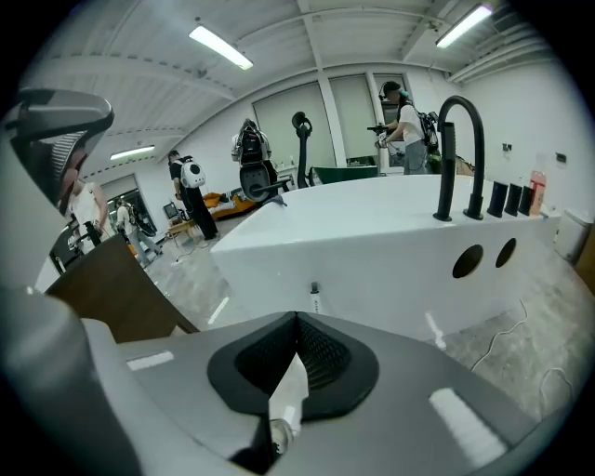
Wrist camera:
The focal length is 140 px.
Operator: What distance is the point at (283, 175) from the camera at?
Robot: 2.55 metres
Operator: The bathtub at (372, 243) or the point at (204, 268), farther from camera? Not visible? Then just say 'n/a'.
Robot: the point at (204, 268)
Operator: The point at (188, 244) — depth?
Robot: 2.27 metres
